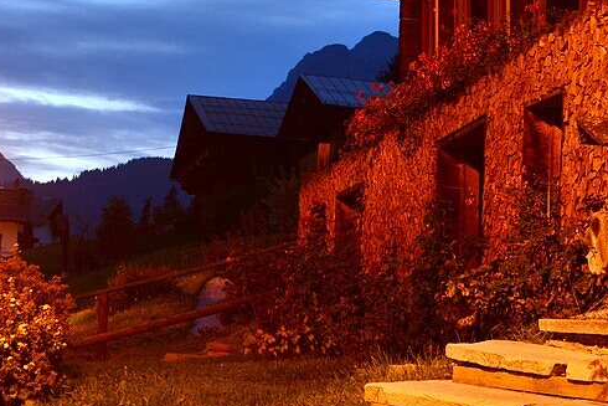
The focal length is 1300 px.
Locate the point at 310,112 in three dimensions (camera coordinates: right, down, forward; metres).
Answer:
(0.24, -3.24, 46.38)

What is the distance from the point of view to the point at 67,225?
172ft

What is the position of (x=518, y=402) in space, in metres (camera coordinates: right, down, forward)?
(1.20, 1.12, 7.44)

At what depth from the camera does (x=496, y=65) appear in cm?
1320

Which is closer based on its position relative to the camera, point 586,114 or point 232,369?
point 586,114

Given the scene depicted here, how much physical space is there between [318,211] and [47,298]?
26.8ft

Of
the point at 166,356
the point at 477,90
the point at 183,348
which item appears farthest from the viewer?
the point at 183,348

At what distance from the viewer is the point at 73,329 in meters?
29.8

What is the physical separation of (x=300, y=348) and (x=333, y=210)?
4.37 metres

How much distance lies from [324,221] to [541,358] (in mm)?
12633

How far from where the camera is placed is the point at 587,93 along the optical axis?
10.5m

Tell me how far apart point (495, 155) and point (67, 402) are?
4774 mm

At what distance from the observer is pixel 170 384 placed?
12166mm

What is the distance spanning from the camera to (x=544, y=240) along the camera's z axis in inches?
446

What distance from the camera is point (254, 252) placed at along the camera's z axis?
21342 mm

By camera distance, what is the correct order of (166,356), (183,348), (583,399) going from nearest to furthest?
(583,399), (166,356), (183,348)

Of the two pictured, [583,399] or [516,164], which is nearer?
[583,399]

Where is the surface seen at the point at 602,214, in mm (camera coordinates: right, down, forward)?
(1786, 63, 7924)

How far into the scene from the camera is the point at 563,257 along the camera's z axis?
10.9 m

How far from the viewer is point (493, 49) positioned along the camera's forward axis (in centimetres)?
1340

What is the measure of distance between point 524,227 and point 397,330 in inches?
114

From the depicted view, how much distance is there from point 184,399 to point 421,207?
518 cm
